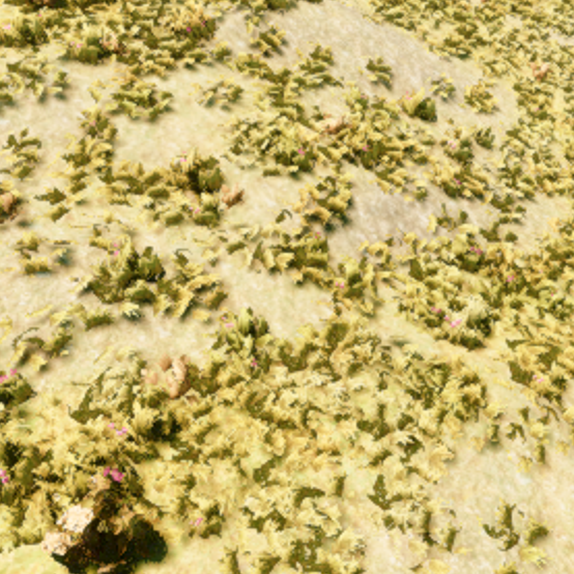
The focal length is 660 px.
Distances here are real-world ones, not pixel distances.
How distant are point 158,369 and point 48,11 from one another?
6.70 meters

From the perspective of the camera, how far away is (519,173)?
1191cm

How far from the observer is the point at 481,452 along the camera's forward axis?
6.81m

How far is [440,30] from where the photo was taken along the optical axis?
47.6 ft

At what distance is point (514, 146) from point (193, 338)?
8.07 meters

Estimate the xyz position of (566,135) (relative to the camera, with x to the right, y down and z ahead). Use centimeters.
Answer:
(594, -321, 1327)

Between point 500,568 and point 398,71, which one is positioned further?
point 398,71

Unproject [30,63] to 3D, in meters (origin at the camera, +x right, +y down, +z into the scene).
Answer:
(-3.54, -3.16, 9.68)

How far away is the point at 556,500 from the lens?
664 centimetres

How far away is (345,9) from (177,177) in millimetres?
6318

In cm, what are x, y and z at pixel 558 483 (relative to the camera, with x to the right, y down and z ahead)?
(288, 207, 679)

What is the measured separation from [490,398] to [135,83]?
6.78m

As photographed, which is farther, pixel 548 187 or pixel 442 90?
pixel 442 90

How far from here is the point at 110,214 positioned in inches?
335

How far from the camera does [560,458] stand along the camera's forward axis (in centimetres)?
704

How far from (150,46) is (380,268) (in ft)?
17.1

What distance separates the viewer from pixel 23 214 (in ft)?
27.3

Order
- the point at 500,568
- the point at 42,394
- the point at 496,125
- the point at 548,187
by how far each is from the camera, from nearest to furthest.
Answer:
the point at 500,568 < the point at 42,394 < the point at 548,187 < the point at 496,125

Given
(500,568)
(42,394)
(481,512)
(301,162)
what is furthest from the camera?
(301,162)

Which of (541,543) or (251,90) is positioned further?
(251,90)

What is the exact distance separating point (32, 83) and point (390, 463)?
702cm

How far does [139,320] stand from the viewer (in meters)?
7.50

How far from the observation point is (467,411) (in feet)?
23.2
